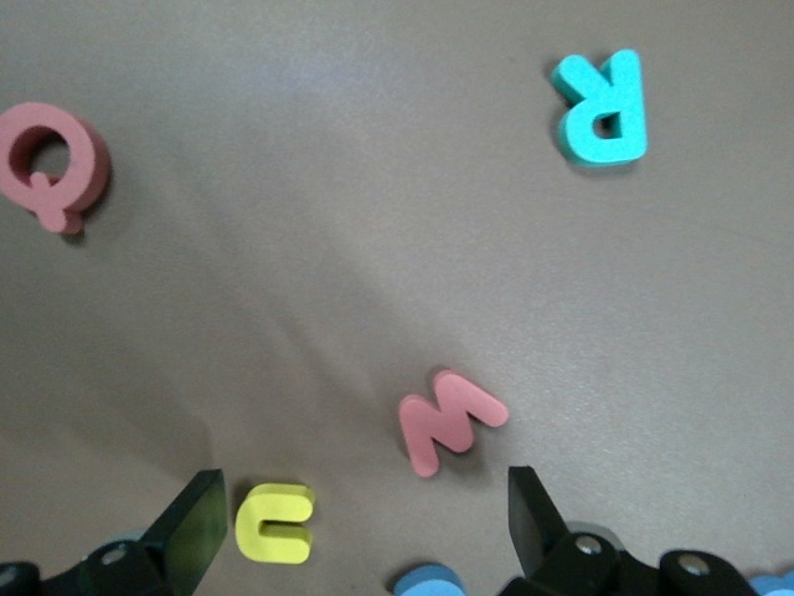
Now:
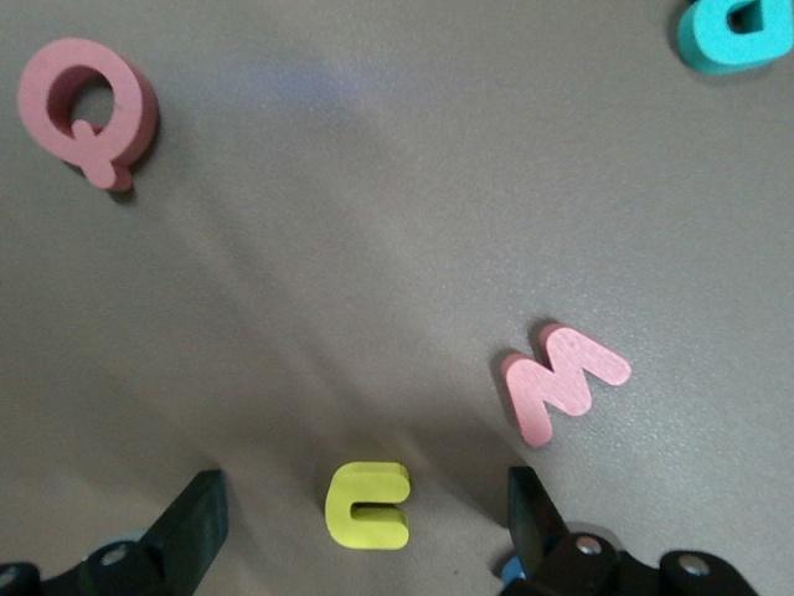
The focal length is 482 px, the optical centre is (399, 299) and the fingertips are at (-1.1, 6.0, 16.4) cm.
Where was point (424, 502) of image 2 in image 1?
[327, 522]
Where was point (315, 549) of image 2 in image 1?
[226, 561]
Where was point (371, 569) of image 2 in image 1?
[274, 581]
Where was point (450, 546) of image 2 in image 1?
[349, 564]
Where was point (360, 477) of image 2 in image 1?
[270, 497]
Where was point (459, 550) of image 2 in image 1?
[357, 567]
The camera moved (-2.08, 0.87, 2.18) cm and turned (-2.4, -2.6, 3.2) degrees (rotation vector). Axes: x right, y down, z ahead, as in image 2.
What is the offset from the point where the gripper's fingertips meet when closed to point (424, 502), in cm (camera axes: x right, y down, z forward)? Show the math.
In image 1: (327, 522)
Lens distortion: small
Corrected for the turn = (327, 522) rotated by (2.4, 2.6, -3.2) degrees = (362, 500)
Disparity in x = 362 - 424 = -62 px
Pixels from centre = 362 - 399 = -37 px
Depth = (focal length · move right - pixels from centre · move ahead) / disparity = (482 · (-2.08) - (-37) · 2.18) / (-62) = (-1002.56 - (-80.66)) / (-62) = -921.9 / (-62) = 14.9 cm
Right of the camera = (x - centre x) · depth / focal length = (424 - 399) · 14.9 / 482 = 0.8 cm
Down from the camera = (y - centre y) · depth / focal length = (502 - 299) · 14.9 / 482 = 6.3 cm
From the fingertips = (right, down, depth) - fingertips = (0.8, 6.3, 14.9) - (-1.1, 6.0, 16.4) = (1.9, 0.3, -1.5) cm
Between the fingers? yes
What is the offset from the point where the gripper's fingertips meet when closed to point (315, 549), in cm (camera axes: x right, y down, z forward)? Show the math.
In image 1: (226, 561)
Lens distortion: small
Corrected for the turn = (226, 561) rotated by (2.4, 2.6, -3.2) degrees = (267, 540)
Disparity in x = 267 - 315 = -48 px
Pixels from centre = 267 - 399 = -132 px
Depth = (focal length · move right - pixels from centre · move ahead) / disparity = (482 · (-2.08) - (-132) · 2.18) / (-48) = (-1002.56 - (-287.76)) / (-48) = -714.8 / (-48) = 14.9 cm
Right of the camera = (x - centre x) · depth / focal length = (315 - 399) · 14.9 / 482 = -2.6 cm
Down from the camera = (y - centre y) · depth / focal length = (549 - 299) · 14.9 / 482 = 7.7 cm
From the fingertips = (right, down, depth) - fingertips = (-2.6, 7.7, 14.9) - (-1.1, 6.0, 16.4) = (-1.5, 1.7, -1.5) cm
Between the fingers? maybe
